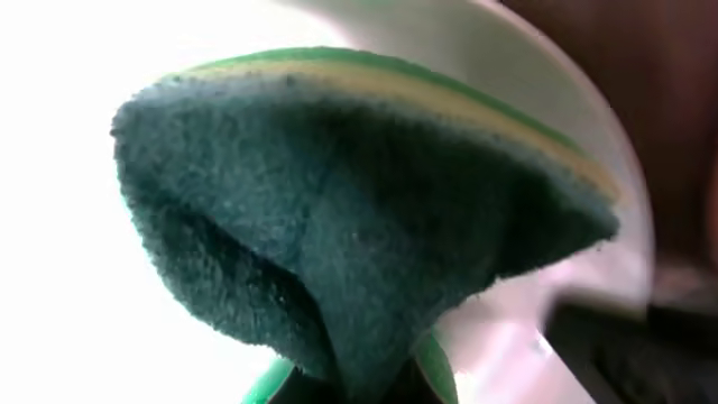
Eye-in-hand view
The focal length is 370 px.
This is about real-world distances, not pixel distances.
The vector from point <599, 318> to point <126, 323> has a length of 13.5 cm.
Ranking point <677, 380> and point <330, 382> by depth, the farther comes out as point <677, 380>.
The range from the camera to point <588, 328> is 10.4 cm.
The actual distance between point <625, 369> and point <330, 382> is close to 8.6 cm.
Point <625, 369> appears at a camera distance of 9.9 cm.
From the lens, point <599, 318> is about 10.2 cm away.
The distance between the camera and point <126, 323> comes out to 10.4 cm.
